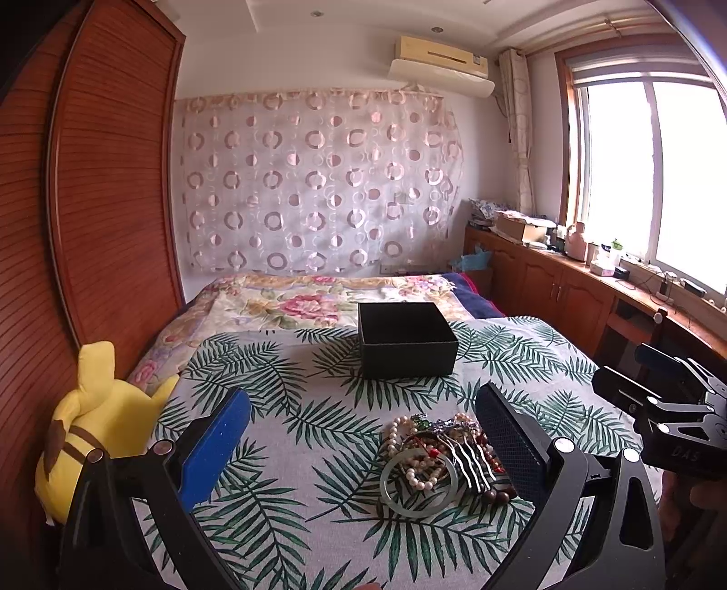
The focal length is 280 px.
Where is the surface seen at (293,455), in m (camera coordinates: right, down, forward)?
(-0.071, 0.149, 0.249)

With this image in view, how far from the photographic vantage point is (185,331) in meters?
0.87

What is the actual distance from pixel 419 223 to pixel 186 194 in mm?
1900

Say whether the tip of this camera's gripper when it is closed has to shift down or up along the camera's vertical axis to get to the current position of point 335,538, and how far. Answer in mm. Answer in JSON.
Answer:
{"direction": "down", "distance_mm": 153}

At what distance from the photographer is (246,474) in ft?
0.73

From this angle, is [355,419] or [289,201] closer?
[355,419]

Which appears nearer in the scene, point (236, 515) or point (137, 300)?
point (236, 515)

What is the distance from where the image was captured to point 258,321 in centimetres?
107.0

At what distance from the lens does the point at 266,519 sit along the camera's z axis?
0.588 feet

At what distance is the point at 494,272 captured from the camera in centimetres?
191.9

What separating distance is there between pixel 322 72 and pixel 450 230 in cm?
169.3

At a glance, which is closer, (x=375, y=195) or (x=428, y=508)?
(x=428, y=508)

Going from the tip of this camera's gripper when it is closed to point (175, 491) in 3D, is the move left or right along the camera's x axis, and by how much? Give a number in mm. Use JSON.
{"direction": "left", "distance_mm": 46}

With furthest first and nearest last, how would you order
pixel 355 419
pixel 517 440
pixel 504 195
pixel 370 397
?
pixel 504 195 → pixel 370 397 → pixel 355 419 → pixel 517 440

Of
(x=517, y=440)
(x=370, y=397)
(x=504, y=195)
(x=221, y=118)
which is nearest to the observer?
(x=517, y=440)

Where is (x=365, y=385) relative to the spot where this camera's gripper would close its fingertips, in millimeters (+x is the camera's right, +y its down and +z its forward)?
(4, 65, 226)

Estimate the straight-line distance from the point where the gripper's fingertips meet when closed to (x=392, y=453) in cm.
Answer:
16.5

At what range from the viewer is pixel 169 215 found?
1.02m

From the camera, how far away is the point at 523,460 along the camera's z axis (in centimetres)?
6.6

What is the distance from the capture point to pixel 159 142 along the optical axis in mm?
809

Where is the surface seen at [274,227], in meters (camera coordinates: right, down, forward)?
(-0.678, -0.629, 2.010)

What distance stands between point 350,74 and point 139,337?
7.248ft

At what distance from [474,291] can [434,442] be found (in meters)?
1.33

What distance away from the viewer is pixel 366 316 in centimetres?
45.3

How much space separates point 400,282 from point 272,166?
130.2cm

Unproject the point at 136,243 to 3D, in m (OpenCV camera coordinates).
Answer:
(-0.866, -0.249, 0.784)

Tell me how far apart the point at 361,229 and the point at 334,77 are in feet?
4.26
